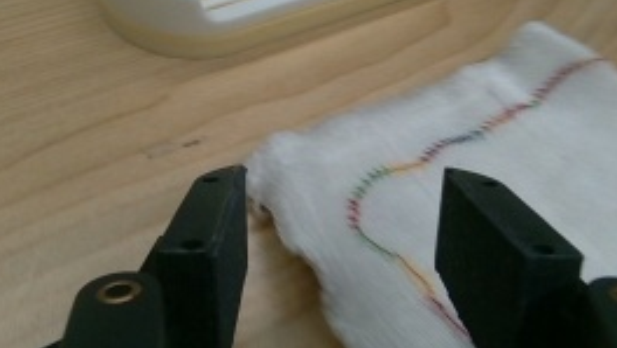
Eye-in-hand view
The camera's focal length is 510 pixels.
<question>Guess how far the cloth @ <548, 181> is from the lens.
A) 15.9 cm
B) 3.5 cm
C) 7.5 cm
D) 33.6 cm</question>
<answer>A)</answer>
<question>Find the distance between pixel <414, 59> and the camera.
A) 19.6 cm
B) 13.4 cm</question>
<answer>A)</answer>
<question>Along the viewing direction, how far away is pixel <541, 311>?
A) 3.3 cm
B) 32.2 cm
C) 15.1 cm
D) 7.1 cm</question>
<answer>D)</answer>
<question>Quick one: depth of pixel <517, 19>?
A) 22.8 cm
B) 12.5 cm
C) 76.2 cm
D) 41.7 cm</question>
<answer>A)</answer>
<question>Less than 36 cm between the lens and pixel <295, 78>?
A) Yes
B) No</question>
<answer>A)</answer>
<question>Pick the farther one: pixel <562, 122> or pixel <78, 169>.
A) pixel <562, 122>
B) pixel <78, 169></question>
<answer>A)</answer>
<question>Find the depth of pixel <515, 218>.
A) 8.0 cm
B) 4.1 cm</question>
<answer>A)</answer>
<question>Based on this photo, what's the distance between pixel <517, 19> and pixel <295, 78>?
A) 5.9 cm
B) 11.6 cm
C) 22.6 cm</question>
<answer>B)</answer>
